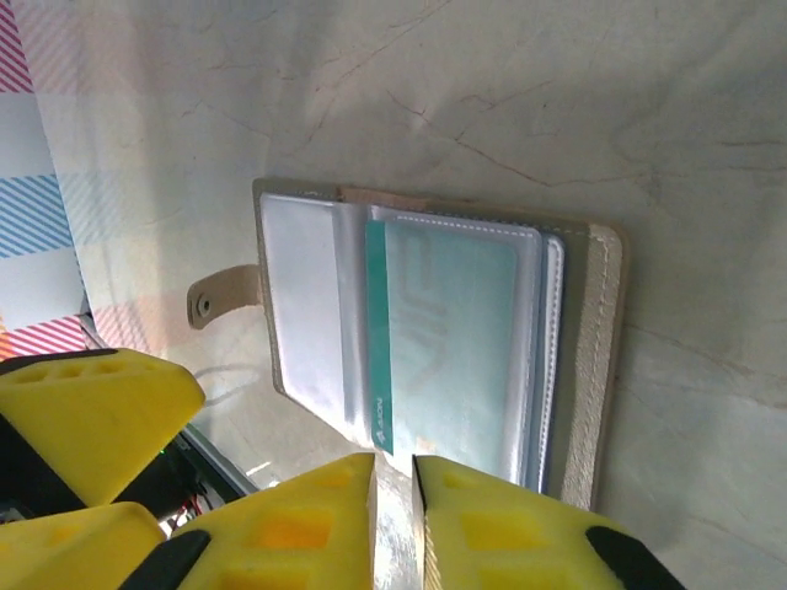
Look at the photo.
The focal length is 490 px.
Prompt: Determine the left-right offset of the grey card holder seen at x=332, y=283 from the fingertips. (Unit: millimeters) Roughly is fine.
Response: Left 23 mm.

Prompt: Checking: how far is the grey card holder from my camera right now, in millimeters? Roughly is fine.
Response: 186 mm.

